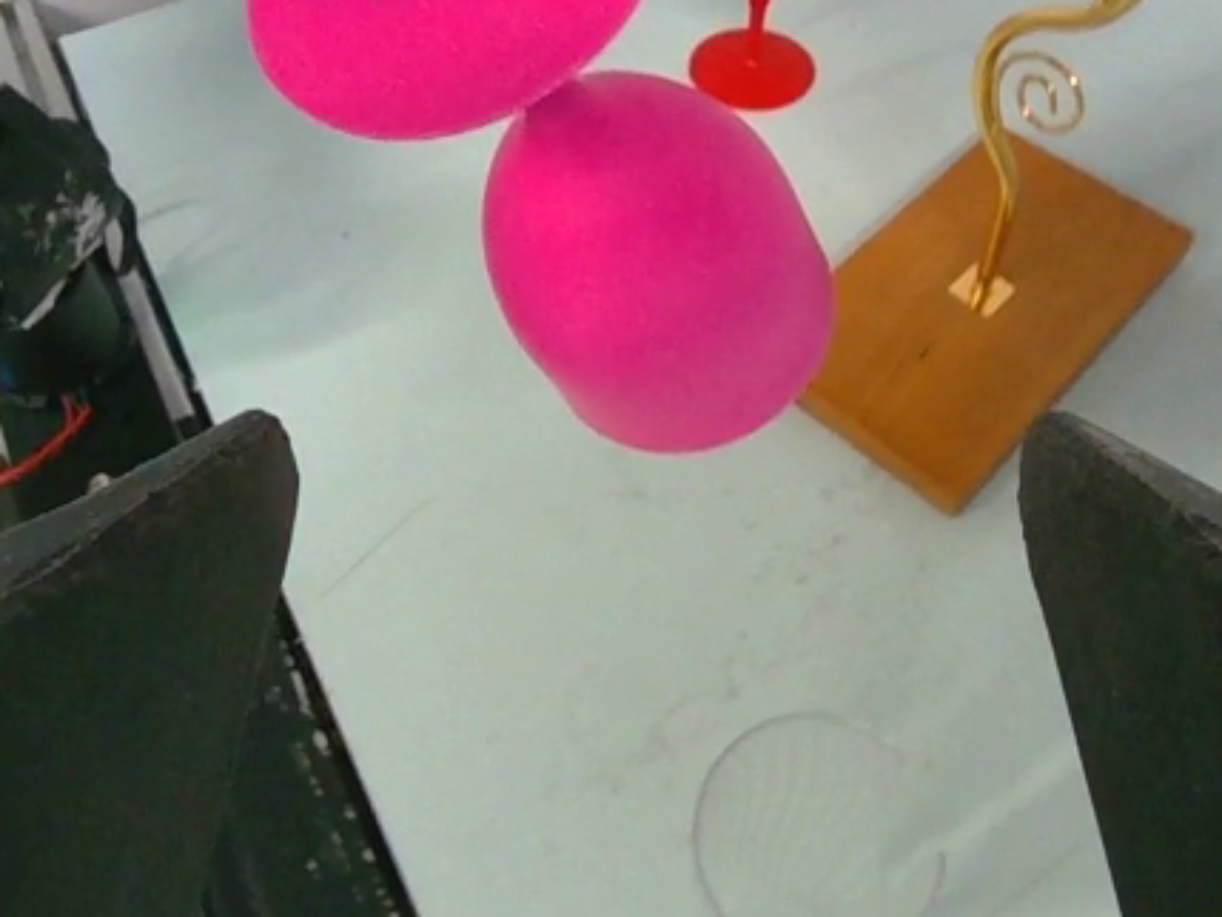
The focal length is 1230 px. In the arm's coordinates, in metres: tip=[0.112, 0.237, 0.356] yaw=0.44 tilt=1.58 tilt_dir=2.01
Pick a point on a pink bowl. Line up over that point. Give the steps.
Pink bowl: at (659, 274)
Where the gripper would land: below the image
Offset right in the image ≈ -0.001 m
Offset up in the image ≈ 0.093 m
Image right, in the arm's axes = (cos(yaw), sin(yaw)) = (cos(0.44), sin(0.44)) = (0.905, 0.426)
Image up, in the arm's axes = (-sin(yaw), cos(yaw)) = (-0.426, 0.905)
Move = offset right × image right + offset up × image up = -0.001 × (0.905, 0.426) + 0.093 × (-0.426, 0.905) = (-0.041, 0.084) m
Target = tip + move = (0.112, 0.237) + (-0.041, 0.084) = (0.071, 0.321) m
Distance to move = √((-0.041)² + 0.084²) = 0.093 m
Already lined up (within 0.02 m)? 0.093 ≥ 0.02, so no
